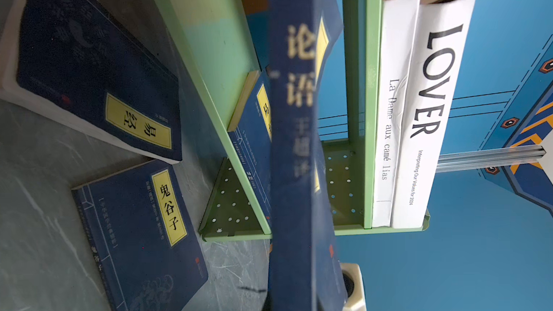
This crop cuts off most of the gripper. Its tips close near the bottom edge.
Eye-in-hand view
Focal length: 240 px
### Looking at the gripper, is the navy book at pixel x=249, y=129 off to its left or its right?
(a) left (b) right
a

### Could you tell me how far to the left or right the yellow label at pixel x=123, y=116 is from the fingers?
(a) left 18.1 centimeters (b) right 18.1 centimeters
a

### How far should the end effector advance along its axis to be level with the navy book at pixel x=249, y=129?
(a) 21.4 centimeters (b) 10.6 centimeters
a

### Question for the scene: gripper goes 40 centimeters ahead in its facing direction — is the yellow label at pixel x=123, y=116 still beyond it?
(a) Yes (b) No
b

